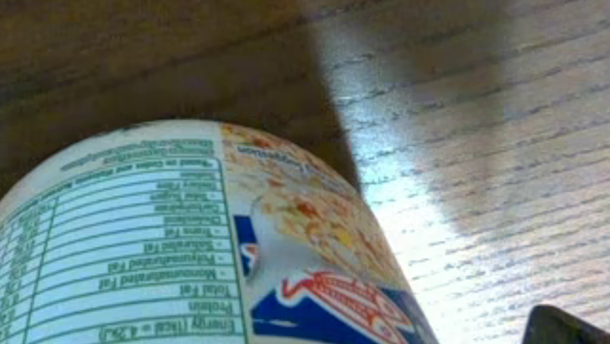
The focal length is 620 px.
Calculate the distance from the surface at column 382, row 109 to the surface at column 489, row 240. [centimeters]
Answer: ~3.6 cm
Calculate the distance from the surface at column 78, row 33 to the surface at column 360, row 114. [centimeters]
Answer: ~4.3 cm
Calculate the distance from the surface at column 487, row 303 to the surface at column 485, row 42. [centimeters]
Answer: ~5.5 cm
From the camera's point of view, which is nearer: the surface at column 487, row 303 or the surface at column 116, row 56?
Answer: the surface at column 116, row 56
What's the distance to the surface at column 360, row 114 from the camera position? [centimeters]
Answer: ~9.6 cm
